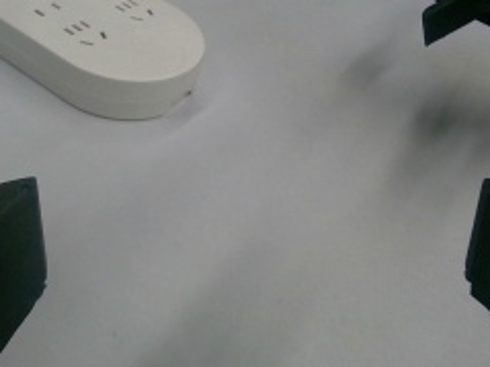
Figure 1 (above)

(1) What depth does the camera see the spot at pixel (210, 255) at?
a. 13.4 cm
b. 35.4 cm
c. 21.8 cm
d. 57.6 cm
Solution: c
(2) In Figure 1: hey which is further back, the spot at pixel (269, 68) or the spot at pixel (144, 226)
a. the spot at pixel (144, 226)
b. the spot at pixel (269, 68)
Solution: b
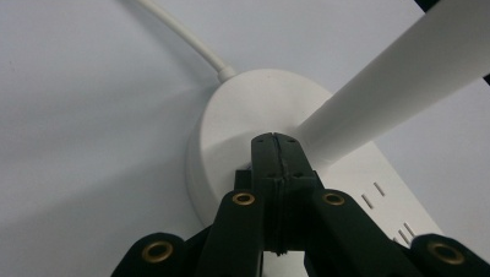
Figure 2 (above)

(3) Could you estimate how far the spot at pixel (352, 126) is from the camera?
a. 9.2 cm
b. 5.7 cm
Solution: a
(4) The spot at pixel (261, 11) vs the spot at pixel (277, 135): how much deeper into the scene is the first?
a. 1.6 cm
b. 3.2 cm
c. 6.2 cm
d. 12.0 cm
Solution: d
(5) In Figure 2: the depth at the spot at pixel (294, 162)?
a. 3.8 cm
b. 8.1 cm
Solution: b
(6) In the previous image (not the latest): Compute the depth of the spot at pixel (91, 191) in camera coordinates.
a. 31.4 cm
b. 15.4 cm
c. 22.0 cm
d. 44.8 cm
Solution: c
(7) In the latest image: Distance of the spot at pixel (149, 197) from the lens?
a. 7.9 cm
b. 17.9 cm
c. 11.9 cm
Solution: c
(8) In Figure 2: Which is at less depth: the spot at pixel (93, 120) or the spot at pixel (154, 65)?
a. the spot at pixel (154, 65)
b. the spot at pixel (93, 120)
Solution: b
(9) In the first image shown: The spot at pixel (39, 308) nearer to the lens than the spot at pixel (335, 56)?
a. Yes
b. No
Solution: a
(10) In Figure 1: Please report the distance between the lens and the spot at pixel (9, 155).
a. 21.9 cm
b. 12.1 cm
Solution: a
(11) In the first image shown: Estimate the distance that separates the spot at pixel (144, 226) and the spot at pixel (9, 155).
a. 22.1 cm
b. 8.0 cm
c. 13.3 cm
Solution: b
